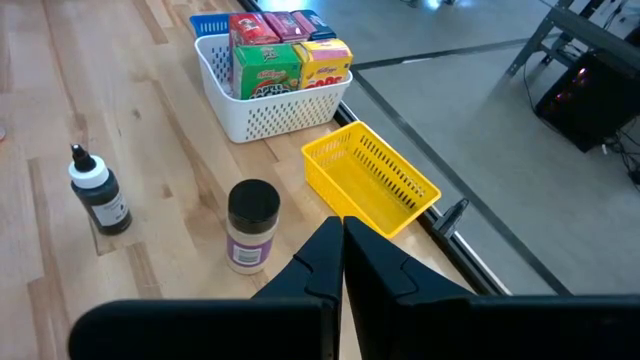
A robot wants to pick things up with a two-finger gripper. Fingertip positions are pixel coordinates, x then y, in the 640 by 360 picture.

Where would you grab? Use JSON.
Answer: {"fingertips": [[49, 184], [131, 173]]}

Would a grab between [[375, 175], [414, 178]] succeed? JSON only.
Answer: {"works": true}

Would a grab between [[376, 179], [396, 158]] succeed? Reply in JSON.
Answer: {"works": true}

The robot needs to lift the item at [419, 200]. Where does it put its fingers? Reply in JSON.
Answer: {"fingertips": [[390, 221], [405, 247]]}

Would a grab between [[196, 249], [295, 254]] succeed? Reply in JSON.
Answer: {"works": false, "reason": "slips"}

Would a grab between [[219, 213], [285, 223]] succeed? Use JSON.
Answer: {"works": true}

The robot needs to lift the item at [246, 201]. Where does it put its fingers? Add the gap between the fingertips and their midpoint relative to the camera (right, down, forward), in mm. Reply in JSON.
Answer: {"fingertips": [[215, 215], [287, 221]], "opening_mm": 65, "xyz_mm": [-60, 36, 302]}

